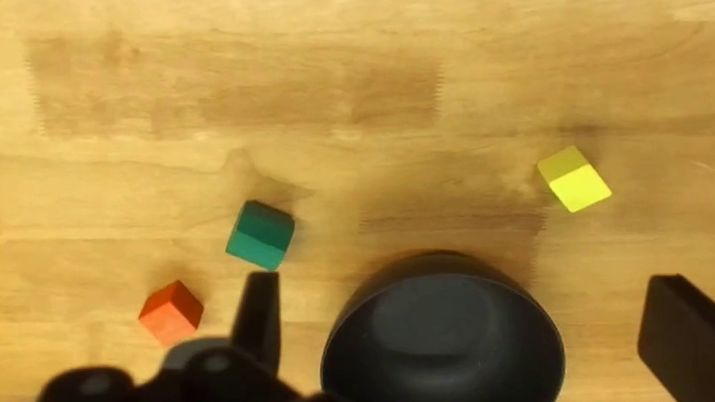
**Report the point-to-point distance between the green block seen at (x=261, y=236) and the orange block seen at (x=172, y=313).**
Just about 10.0 cm.

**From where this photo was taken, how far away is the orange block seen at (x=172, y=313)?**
That's 49.6 cm.

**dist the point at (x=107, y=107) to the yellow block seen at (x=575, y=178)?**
Roughly 31.5 cm in a straight line.

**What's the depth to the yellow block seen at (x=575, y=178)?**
Roughly 44.7 cm from the viewpoint.

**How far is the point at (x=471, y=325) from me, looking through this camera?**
Estimated at 53.2 cm.

